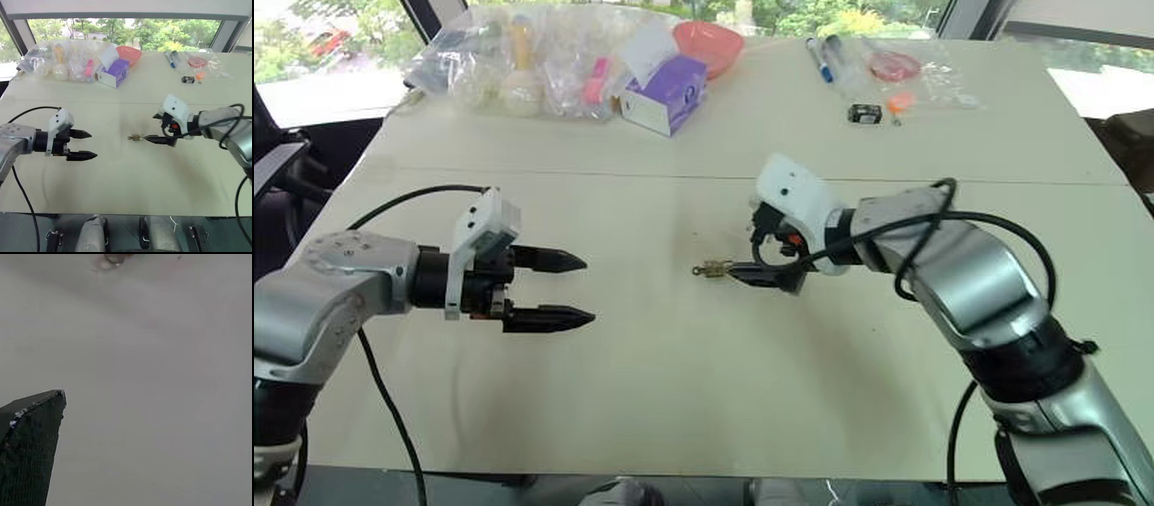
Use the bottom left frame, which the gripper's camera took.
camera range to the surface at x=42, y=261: 20.8cm
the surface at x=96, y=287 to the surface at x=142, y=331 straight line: 3.7cm
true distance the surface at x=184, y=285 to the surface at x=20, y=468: 16.8cm
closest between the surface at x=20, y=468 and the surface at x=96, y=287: the surface at x=20, y=468
